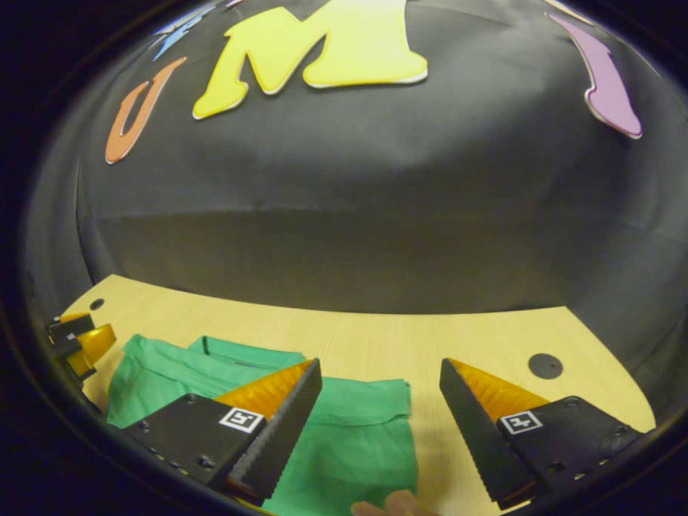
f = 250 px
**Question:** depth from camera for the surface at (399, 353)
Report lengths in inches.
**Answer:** 10.4

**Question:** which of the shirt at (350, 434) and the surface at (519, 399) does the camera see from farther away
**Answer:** shirt at (350, 434)

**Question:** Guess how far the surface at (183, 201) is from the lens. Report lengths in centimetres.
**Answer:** 30.3

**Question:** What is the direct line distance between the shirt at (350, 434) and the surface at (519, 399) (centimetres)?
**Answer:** 15.8

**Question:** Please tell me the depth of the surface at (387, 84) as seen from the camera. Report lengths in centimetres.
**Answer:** 20.2

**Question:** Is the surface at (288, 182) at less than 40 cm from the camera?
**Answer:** Yes

